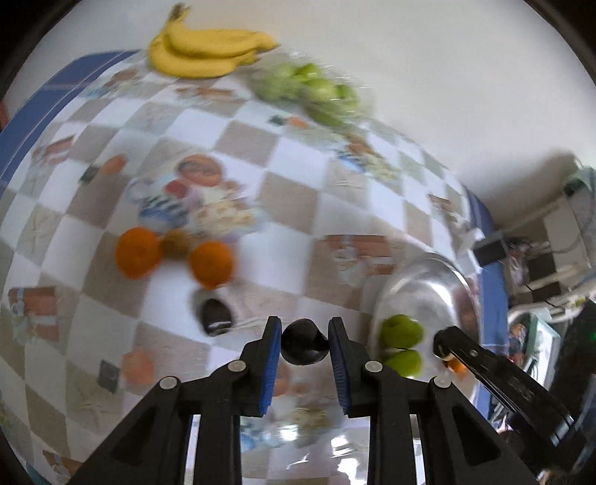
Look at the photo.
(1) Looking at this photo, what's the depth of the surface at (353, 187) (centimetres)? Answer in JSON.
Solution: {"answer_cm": 27.2}
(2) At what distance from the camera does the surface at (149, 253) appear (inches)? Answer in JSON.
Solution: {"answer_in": 5.5}
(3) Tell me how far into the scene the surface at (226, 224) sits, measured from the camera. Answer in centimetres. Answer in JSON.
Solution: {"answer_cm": 19.7}
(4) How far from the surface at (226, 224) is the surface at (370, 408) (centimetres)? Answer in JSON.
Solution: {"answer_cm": 18.3}
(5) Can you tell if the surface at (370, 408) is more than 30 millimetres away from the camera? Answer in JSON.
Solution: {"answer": true}
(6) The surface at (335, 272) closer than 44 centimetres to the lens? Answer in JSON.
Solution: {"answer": true}
